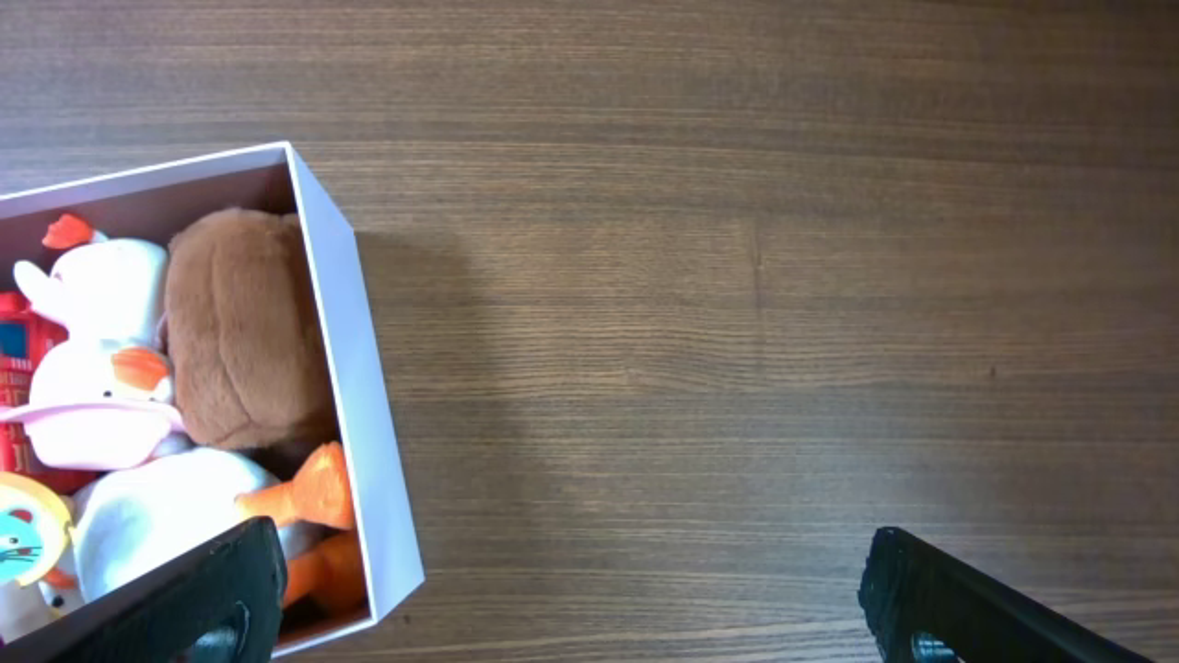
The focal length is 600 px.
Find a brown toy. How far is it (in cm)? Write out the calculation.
Pixel: (240, 301)
Opposite edges: (222, 212), (262, 446)
Apparent size = sqrt((262 - 222)^2 + (446 - 212)^2) = 237 px
Physical size: about 9.7 cm
Distance from the camera = focal length * physical size / apparent size = 600 * 9.7 / 237 = 24.6 cm
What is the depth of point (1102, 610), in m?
0.31
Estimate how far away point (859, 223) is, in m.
0.35
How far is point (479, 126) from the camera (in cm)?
35.2
